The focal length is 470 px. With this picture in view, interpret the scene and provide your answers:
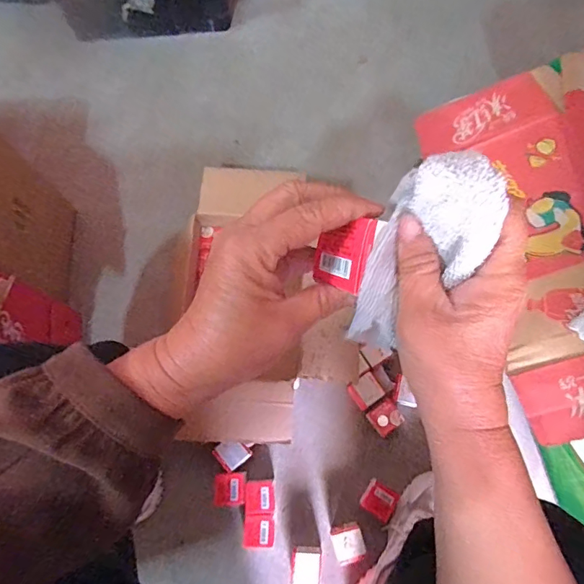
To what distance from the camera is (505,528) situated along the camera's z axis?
0.22 metres

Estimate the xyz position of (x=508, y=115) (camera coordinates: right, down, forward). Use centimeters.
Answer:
(28.9, -23.5, 61.1)

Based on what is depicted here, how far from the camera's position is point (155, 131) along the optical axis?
0.93 metres

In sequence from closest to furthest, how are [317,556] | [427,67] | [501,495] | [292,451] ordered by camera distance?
[501,495]
[317,556]
[292,451]
[427,67]

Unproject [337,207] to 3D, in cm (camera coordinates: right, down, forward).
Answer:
(2.4, -4.4, 24.2)

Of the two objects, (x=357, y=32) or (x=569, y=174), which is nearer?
(x=569, y=174)

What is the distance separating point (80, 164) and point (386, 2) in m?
0.72

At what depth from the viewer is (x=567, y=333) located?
1.681 ft

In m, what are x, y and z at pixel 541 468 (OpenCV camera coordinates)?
(0.279, 0.196, 0.503)

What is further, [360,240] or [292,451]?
[292,451]

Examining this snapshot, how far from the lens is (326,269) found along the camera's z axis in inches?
10.60

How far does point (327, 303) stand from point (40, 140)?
863 mm

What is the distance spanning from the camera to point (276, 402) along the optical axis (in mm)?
677

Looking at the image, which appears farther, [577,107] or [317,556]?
[317,556]

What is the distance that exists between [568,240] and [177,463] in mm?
623

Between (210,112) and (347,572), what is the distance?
84.1cm

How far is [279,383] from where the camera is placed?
2.220 ft

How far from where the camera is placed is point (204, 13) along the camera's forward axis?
926 mm

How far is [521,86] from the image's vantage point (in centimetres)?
62.0

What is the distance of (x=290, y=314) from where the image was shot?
250 millimetres

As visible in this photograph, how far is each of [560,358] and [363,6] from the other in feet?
2.87

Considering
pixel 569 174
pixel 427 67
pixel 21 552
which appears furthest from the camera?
pixel 427 67

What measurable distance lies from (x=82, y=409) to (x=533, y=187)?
56.0 cm
